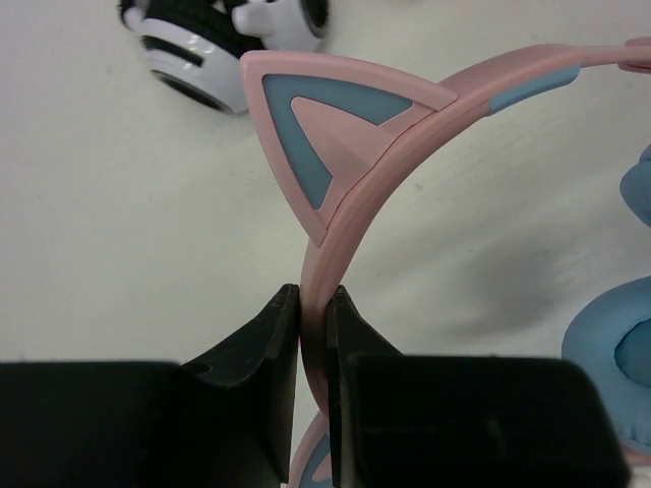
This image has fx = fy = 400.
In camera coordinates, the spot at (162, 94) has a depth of 14.3 in.
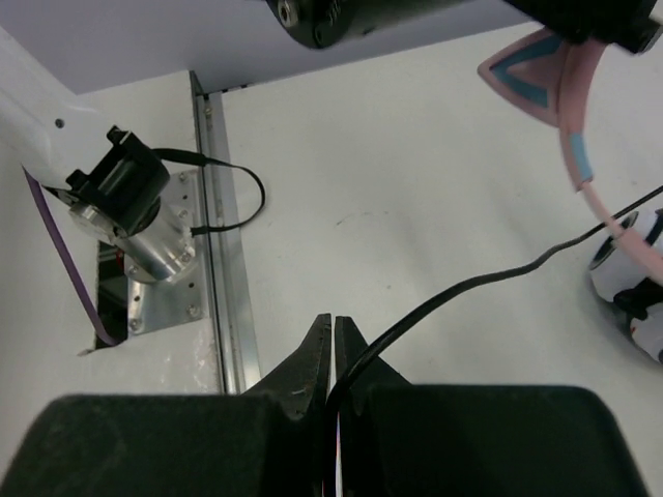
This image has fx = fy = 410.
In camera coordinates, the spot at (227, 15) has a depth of 21.2 in.
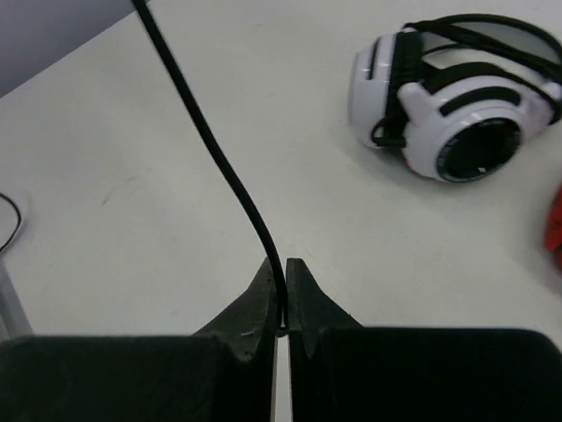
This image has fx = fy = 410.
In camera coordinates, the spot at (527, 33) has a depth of 14.7 in.
